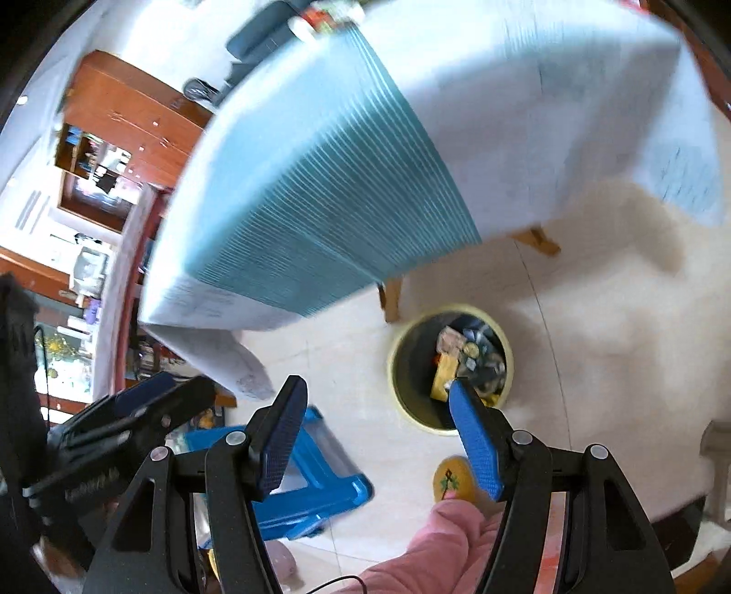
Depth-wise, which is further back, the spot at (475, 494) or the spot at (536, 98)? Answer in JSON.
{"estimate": "spot at (475, 494)"}
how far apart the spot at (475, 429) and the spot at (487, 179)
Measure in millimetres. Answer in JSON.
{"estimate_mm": 171}
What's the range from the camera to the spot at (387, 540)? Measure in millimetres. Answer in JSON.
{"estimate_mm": 690}
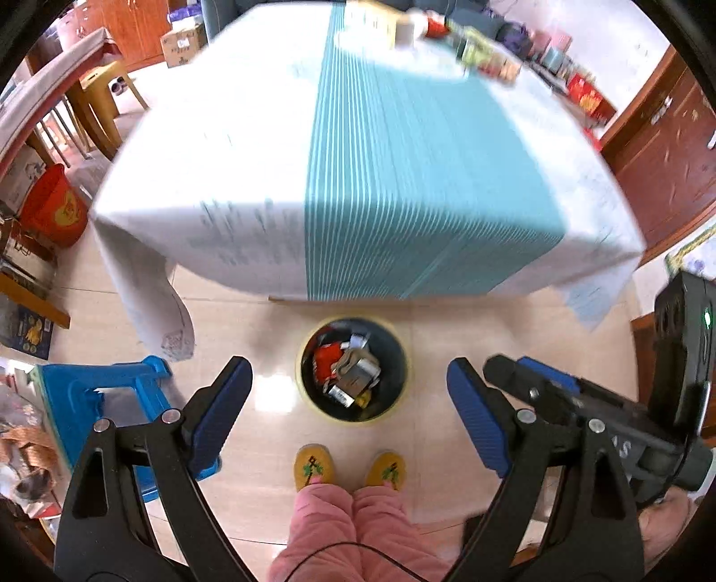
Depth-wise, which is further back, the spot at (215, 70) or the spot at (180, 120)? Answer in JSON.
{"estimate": "spot at (215, 70)"}
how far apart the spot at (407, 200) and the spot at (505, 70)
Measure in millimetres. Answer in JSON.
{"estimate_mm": 365}
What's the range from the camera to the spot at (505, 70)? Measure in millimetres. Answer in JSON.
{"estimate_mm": 283}
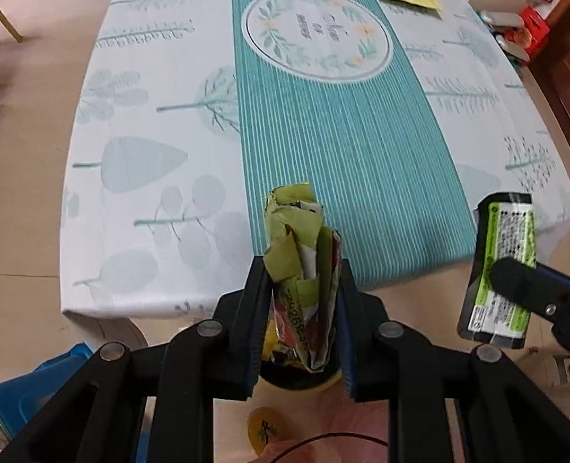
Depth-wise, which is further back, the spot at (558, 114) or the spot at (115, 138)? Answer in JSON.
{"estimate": "spot at (558, 114)"}
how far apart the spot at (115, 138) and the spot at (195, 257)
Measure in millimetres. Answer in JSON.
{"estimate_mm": 142}
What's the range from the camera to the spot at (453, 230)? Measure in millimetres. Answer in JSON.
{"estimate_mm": 296}
